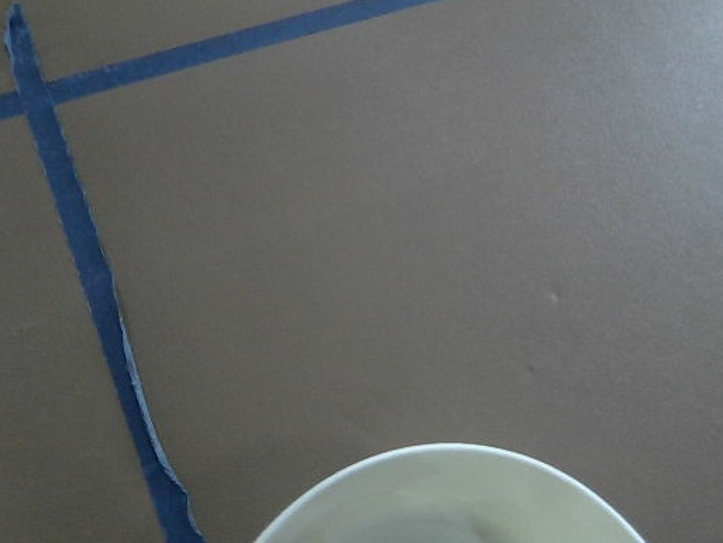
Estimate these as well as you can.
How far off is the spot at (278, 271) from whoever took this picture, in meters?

Roughly 0.218 meters.

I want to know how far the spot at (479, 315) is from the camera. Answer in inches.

Looks like 8.6 inches.

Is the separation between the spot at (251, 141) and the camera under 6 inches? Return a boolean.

false

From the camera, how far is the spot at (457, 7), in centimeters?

Depth: 26.6 centimeters.

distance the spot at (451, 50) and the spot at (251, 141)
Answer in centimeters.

They're about 8.8 centimeters apart.

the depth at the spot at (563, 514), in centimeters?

Maybe 16.9 centimeters.

